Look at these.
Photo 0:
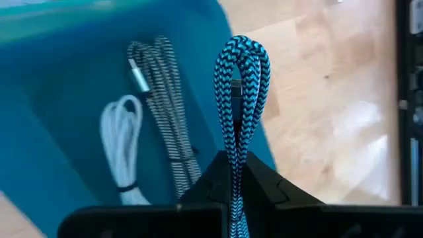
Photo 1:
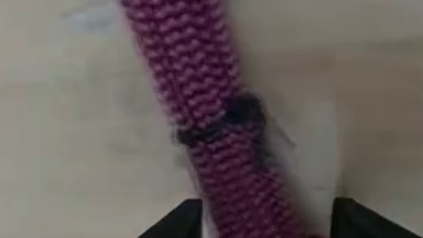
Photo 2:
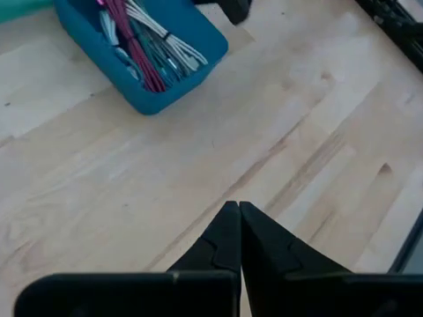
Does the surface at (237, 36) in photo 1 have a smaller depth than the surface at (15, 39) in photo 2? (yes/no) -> yes
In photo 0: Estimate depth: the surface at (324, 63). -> 10.6 in
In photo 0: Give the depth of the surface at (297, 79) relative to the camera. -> 9.8 in
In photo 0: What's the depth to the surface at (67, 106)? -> 5.5 in
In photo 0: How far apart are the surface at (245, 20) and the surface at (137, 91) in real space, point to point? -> 4.8 in
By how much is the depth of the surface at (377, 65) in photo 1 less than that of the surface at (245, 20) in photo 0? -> 4.0 in
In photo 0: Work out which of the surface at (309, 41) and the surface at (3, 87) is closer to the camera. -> the surface at (3, 87)
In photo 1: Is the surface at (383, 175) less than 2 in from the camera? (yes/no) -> no
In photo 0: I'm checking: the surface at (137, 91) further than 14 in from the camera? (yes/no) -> no
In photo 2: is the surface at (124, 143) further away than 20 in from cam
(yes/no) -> no
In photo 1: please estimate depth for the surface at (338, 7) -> 3.9 in
